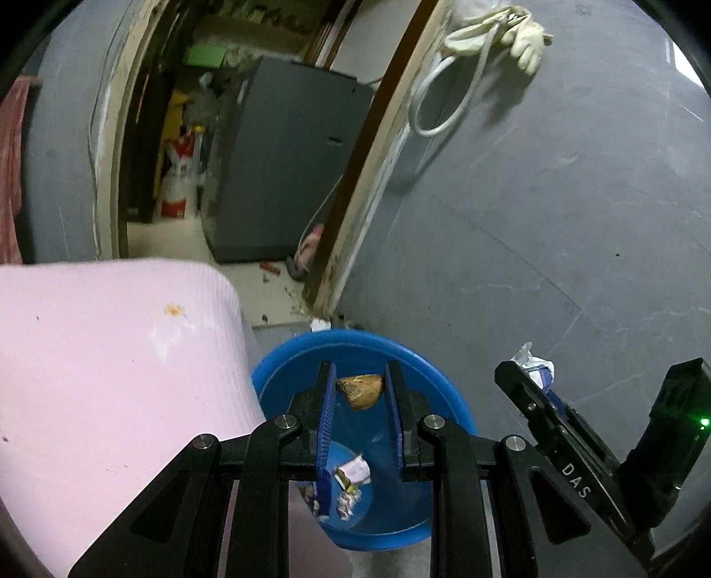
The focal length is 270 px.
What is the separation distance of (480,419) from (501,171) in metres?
0.630

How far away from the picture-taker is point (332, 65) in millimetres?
1196

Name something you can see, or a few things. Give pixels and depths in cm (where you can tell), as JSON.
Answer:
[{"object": "brown scrap", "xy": [361, 391], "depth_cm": 11.2}, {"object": "pink mat", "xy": [111, 355]}, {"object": "blue bin", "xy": [284, 355], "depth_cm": 29.7}, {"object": "grey wall", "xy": [533, 200], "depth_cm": 49.0}]

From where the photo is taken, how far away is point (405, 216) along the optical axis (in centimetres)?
81.2

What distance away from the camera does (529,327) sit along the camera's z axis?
1.714 ft

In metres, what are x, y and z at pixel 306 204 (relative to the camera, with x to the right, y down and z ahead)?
(-0.212, -0.394, 1.075)

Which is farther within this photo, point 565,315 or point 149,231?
point 149,231

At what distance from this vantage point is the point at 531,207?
1.629 ft

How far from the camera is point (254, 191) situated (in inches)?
35.97

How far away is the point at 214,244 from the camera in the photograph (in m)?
0.974

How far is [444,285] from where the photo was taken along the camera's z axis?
71.4 cm

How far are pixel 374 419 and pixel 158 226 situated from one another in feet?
4.502

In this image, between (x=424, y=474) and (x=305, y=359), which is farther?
(x=305, y=359)

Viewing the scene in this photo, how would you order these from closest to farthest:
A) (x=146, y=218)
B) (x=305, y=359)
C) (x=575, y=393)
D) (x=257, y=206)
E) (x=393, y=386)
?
(x=393, y=386) → (x=305, y=359) → (x=575, y=393) → (x=257, y=206) → (x=146, y=218)

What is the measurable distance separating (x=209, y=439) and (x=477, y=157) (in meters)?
0.755

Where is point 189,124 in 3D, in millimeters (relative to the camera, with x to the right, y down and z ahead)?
(-898, -939, 1029)

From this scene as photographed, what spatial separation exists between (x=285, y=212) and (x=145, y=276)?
93.3 cm

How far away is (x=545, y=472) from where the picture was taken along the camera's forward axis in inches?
1.92
